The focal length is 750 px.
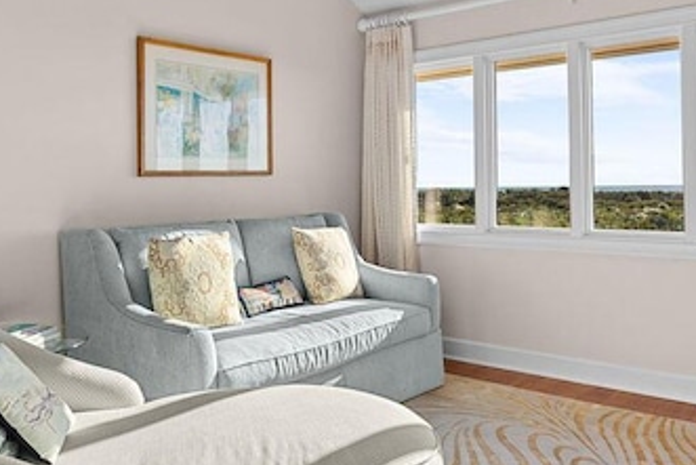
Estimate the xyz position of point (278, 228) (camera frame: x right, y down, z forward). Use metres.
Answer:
(-0.38, -0.03, 4.01)

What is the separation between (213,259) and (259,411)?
4.76ft

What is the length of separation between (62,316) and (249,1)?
2002mm

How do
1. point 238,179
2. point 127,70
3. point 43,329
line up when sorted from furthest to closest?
point 238,179, point 127,70, point 43,329

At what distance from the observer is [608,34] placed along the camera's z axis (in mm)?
3935

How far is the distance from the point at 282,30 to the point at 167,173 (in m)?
1.20

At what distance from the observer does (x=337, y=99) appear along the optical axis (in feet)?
15.5

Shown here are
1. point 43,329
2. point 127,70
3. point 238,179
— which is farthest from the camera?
point 238,179

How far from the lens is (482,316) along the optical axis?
4.49 m

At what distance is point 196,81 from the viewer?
12.6 feet

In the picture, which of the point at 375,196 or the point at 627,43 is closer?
the point at 627,43

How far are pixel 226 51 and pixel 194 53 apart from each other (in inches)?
9.6

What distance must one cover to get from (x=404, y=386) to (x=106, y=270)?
5.03 feet

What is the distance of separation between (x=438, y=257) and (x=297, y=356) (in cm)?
176

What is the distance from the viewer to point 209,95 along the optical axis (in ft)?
12.8

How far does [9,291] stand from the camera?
3.11m

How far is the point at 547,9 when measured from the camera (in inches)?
162

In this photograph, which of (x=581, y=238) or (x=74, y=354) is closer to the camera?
(x=74, y=354)

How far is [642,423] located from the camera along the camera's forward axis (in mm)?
3458

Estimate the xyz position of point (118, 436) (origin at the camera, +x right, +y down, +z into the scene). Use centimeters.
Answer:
(-56, 49, 184)

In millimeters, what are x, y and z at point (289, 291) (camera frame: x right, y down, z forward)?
(-305, 295, 3834)

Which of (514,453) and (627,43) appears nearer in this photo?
(514,453)

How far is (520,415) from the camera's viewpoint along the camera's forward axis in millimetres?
3539
